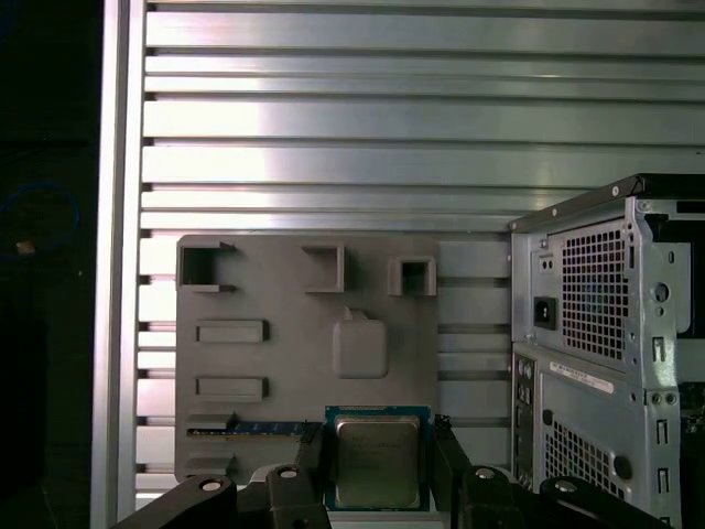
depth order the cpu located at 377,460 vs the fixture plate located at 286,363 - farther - The fixture plate.
